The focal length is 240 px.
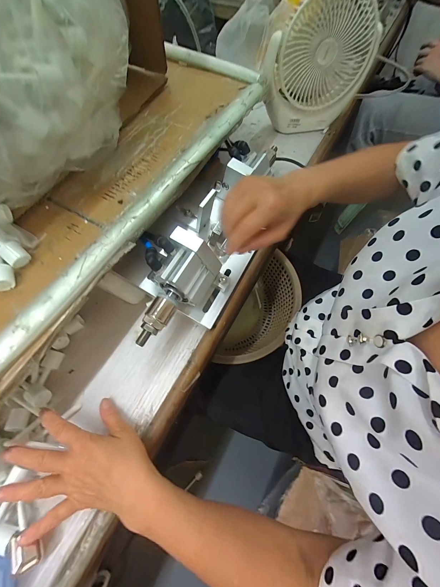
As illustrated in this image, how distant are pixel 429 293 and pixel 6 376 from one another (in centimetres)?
37.3

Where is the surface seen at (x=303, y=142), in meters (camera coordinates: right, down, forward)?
(0.178, -0.327, 0.494)

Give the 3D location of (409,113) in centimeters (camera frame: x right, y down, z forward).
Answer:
(51.4, -49.1, 62.5)

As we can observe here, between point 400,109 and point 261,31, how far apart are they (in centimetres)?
42.3

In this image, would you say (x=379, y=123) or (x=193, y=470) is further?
(x=193, y=470)

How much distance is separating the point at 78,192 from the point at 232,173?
214 mm

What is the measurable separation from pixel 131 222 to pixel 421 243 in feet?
0.966

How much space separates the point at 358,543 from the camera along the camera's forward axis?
0.215 metres

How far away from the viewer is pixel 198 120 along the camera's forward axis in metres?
0.351

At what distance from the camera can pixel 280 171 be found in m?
0.460

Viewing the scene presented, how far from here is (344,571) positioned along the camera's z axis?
0.657 ft

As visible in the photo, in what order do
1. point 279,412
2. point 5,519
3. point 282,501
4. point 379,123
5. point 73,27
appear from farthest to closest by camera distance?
point 379,123
point 282,501
point 279,412
point 5,519
point 73,27

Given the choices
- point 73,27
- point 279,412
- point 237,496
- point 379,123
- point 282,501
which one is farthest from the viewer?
point 237,496

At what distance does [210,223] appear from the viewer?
369 millimetres

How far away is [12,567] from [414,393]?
37.3 centimetres

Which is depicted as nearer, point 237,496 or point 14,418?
point 14,418

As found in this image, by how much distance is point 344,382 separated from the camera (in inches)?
8.92

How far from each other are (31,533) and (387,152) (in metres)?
0.559

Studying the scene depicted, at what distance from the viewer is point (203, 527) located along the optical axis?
0.742 ft

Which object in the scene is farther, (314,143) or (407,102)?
(407,102)

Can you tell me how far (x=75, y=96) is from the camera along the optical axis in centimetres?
21.7

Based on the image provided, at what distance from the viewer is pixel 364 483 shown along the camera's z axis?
0.625 feet

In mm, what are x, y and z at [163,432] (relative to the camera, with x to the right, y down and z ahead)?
(-68, 162, 286)
